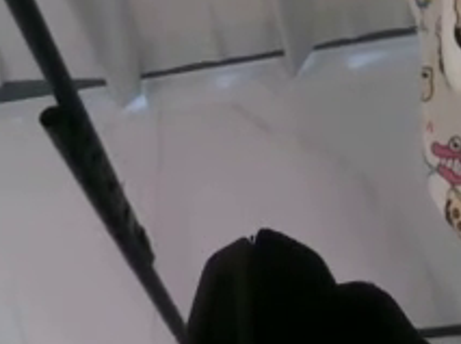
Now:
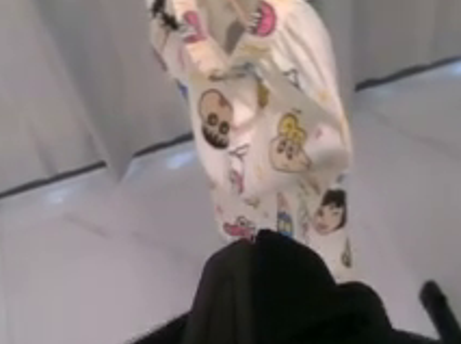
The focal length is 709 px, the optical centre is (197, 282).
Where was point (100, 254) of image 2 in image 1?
[261, 150]
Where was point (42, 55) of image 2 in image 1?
out of view
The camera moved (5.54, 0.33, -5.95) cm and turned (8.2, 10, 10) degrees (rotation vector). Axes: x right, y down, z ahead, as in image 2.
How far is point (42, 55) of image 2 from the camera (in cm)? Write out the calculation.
Same point in image 1: out of view, so can't triangulate
Depth by eye: about 141.0 cm
